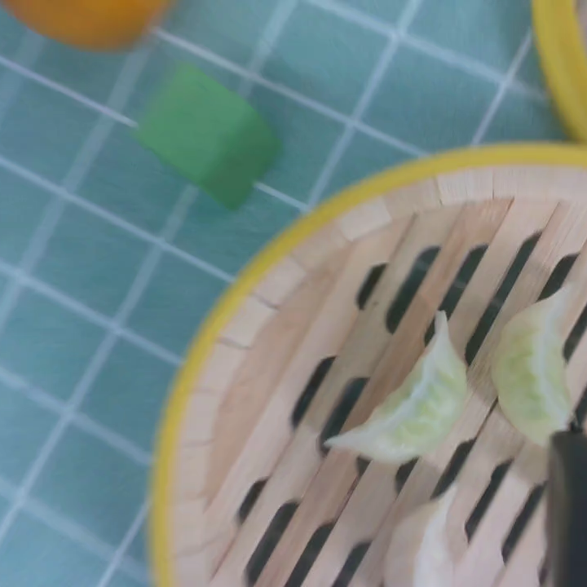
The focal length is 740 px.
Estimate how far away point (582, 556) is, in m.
0.084
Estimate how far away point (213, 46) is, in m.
0.311
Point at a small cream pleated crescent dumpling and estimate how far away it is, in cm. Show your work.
Pixel: (418, 559)
Opposite edges: (392, 536), (448, 537)
Apparent size = √((448 − 392)² + (537 − 536)²) = 56 px
Actual size ≈ 1.9 cm
Distance = focal length × actual size ÷ apparent size = 740 × 1.9 ÷ 56 = 25.1 cm
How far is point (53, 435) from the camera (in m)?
0.303
